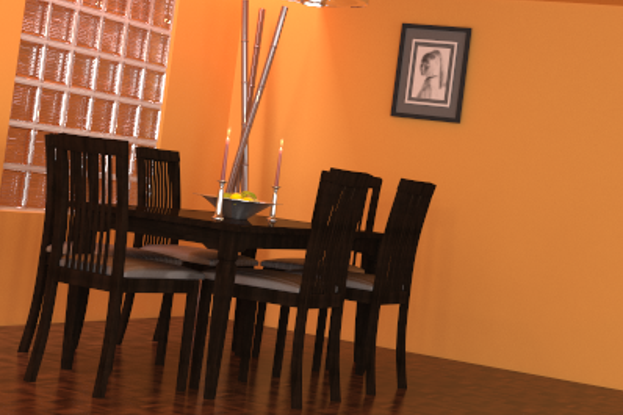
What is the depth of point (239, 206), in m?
5.121
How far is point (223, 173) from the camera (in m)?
4.866
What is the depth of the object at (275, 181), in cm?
541.6
